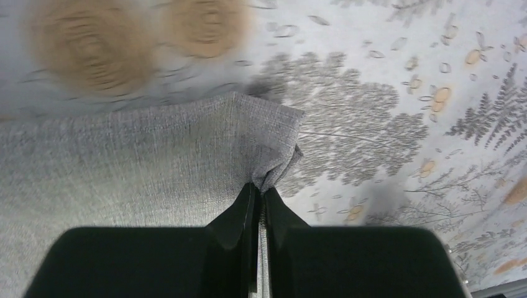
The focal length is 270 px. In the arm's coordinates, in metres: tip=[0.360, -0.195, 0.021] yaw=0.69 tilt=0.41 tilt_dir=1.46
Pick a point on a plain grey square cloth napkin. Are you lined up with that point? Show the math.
Plain grey square cloth napkin: at (150, 167)
Where the gripper would land: (257, 178)
Error right in the picture: about -0.055 m
Error up in the picture: about 0.020 m
Picture right, in the arm's axes = (cos(yaw), sin(yaw)) = (cos(0.69), sin(0.69)) = (0.771, 0.637)
Picture up, in the arm's axes = (-sin(yaw), cos(yaw)) = (-0.637, 0.771)
Move = error right * picture right + error up * picture up = -0.055 * (0.771, 0.637) + 0.020 * (-0.637, 0.771) = (-0.055, -0.020) m
New position = tip + move = (0.360, -0.195) + (-0.055, -0.020) = (0.305, -0.215) m
Length of the move = sqrt((-0.055)^2 + (-0.020)^2) = 0.059 m
Lined up (within 0.02 m)? 0.059 >= 0.02, so no
